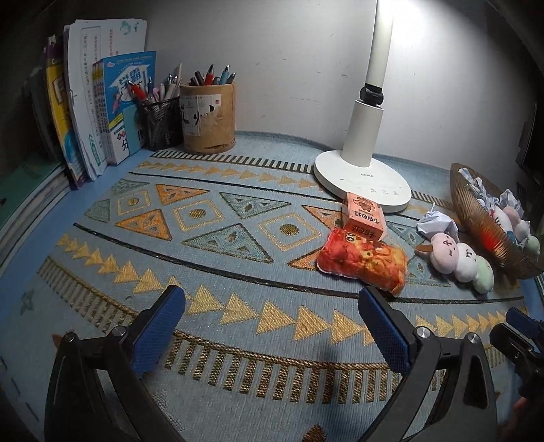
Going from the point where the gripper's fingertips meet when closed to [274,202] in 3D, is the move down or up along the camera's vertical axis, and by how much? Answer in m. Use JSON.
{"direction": "up", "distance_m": 0.064}

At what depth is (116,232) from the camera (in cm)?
19.1

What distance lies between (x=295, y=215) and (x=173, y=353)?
0.179 meters

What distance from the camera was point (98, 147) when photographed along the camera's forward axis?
268 millimetres

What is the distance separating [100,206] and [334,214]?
314 mm

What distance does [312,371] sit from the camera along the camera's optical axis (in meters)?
0.114

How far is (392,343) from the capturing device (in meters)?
0.067

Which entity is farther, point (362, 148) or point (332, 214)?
point (362, 148)

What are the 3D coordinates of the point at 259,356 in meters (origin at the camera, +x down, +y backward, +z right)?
(0.086, -0.121, -0.007)

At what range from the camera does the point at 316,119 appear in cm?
34.4

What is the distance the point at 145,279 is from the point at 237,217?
0.115m

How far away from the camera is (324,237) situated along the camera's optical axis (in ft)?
0.682

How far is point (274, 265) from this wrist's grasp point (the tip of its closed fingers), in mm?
49

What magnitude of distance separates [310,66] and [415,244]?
1.064ft

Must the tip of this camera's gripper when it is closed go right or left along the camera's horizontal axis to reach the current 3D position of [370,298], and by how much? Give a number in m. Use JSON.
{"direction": "right", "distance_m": 0.052}

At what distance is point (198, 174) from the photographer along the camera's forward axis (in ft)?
0.934

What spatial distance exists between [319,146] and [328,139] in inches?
0.88

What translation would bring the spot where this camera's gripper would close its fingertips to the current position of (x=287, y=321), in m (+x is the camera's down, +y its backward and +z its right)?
(0.034, -0.012, 0.013)

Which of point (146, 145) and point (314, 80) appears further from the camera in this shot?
point (146, 145)

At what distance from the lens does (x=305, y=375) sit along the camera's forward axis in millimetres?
112

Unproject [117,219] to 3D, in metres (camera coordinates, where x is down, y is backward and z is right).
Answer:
(-0.010, -0.207, -0.186)

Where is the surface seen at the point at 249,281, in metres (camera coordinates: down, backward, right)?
(0.044, -0.167, -0.017)

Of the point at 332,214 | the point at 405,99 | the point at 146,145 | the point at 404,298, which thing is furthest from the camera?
the point at 146,145

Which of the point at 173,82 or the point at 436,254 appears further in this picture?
the point at 173,82

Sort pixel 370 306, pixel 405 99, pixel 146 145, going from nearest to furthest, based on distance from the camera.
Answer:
pixel 370 306 → pixel 405 99 → pixel 146 145

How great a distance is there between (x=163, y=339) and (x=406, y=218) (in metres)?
0.294

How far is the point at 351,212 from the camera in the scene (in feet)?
0.648
